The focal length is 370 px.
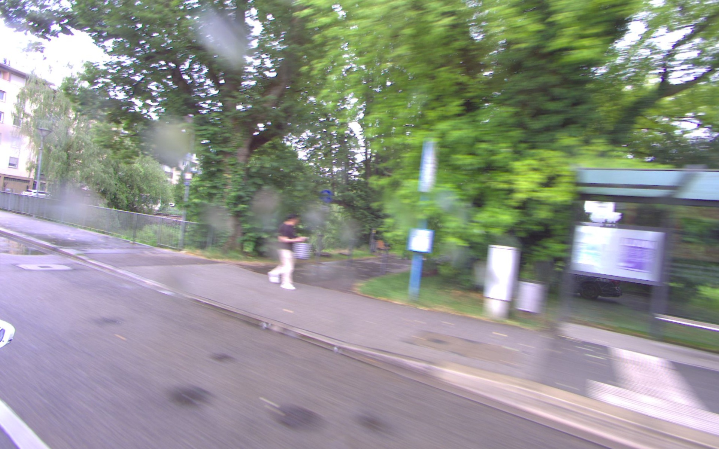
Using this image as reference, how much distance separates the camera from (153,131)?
1549 centimetres

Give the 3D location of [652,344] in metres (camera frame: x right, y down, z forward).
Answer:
(5.06, 1.84, 6.42)

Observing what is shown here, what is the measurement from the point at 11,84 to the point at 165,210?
25.5 m

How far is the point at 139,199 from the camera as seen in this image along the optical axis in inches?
2256

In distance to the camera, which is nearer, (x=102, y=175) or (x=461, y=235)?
(x=461, y=235)

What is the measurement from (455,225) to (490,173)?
5.92 feet

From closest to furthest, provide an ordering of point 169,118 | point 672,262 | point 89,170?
point 672,262
point 169,118
point 89,170

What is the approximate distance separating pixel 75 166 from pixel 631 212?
56.8 m

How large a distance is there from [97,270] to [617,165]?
1085cm

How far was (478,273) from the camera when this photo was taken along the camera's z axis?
27.8 ft

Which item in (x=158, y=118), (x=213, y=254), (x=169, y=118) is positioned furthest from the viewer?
(x=158, y=118)

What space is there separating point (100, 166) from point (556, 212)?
179 feet

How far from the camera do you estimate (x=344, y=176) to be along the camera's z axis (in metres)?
29.6

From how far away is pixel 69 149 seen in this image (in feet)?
167

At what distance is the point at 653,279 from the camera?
6.86 metres

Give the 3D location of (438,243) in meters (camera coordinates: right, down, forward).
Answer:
(2.09, 0.23, 9.96)

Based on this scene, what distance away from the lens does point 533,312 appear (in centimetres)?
652

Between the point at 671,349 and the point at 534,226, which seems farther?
the point at 534,226

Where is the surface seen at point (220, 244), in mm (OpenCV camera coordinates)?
(-4748, 305, 12425)

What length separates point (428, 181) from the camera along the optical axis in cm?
785

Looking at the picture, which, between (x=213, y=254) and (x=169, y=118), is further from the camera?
(x=169, y=118)

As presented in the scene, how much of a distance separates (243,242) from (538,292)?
30.9ft

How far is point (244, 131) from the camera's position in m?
12.6
